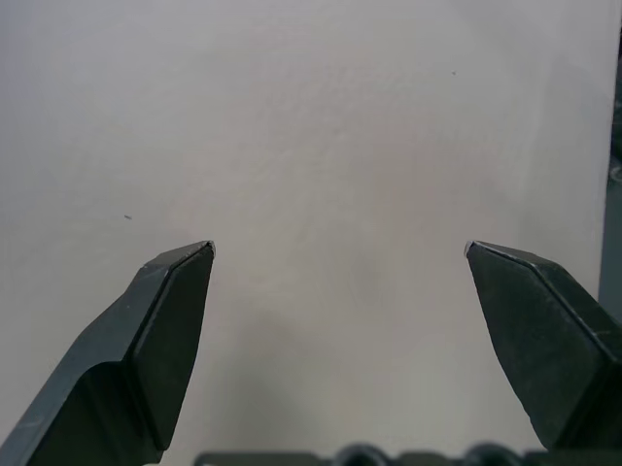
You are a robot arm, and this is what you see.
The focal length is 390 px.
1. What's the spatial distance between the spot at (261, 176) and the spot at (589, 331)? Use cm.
11.0
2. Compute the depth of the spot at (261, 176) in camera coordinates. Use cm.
14.3
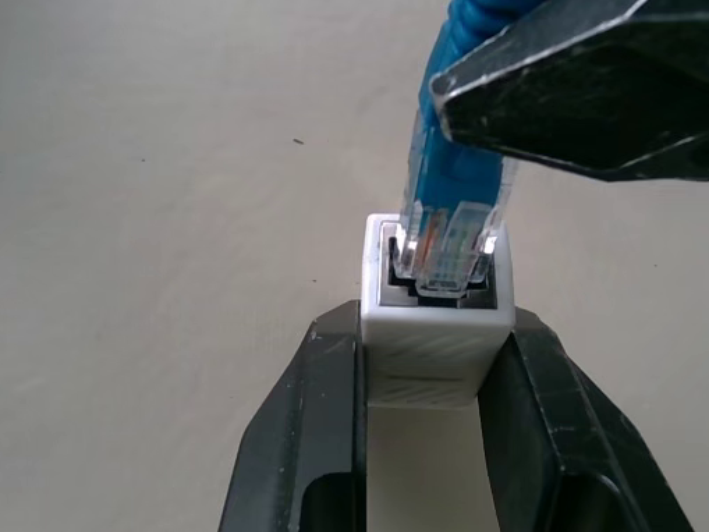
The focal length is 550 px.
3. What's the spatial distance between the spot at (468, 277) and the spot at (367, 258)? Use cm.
1.6
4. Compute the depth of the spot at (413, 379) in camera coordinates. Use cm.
8.7
